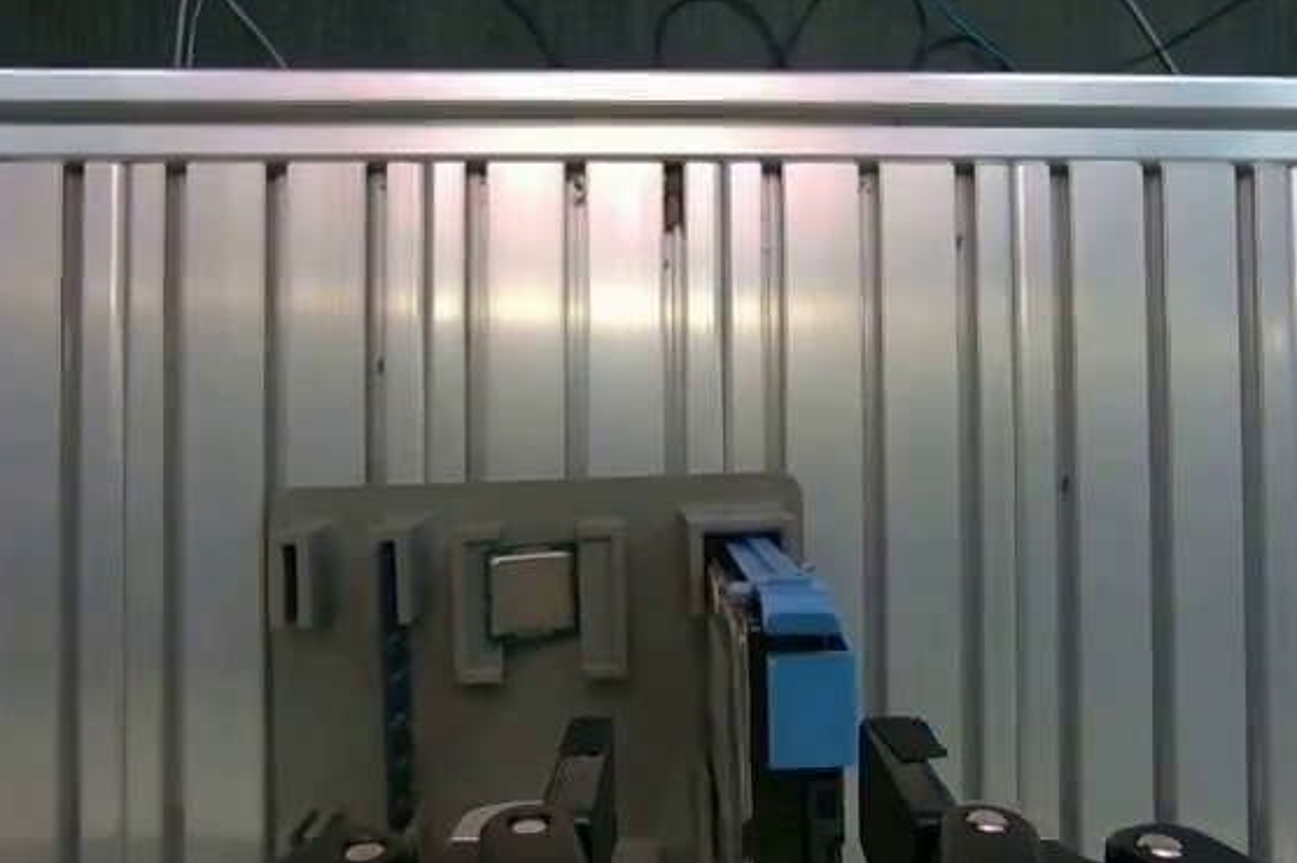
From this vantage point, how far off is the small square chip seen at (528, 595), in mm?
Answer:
350
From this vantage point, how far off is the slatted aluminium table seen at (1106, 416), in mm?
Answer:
379
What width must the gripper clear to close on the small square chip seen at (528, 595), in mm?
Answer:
31
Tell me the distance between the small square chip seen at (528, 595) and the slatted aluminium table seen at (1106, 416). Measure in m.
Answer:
0.244
